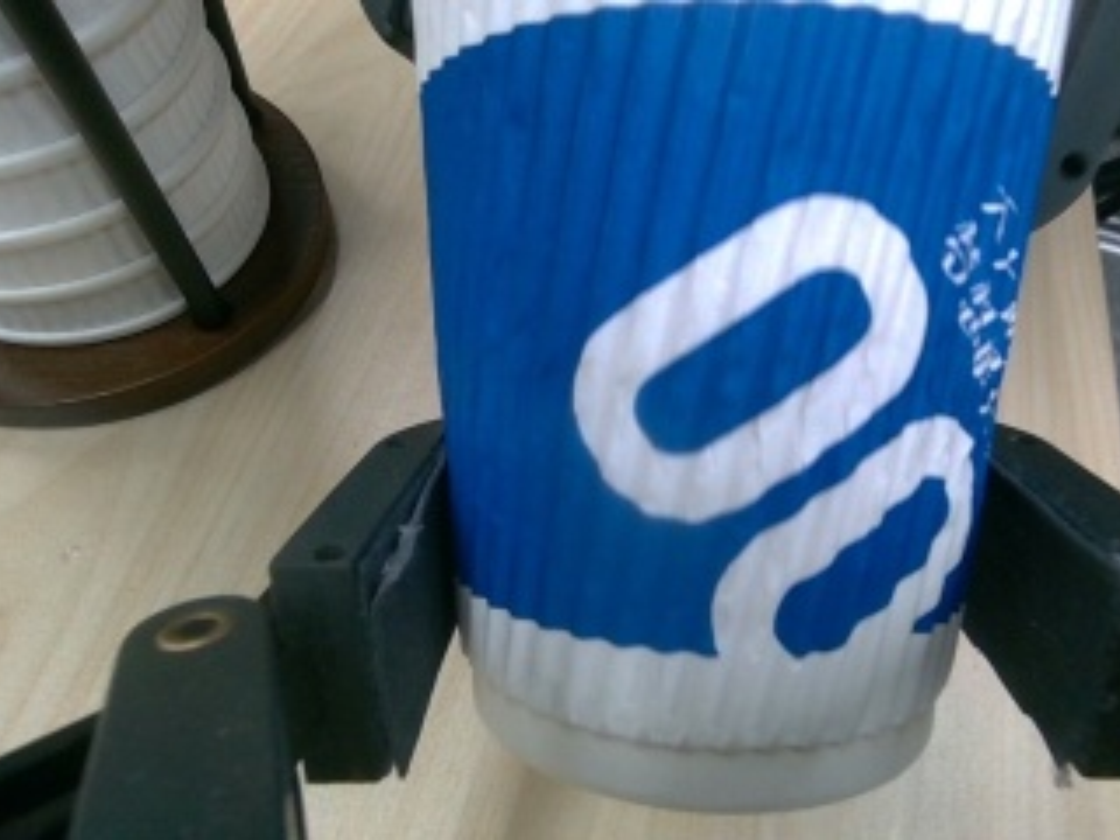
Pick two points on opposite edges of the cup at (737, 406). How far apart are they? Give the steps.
True size ≈ 4.9 cm
Opposite edges: (446, 406), (995, 406)
Size in the image = 995 - 446 = 549 px
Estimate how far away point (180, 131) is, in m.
0.144
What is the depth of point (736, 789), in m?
0.070
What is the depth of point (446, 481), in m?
0.082
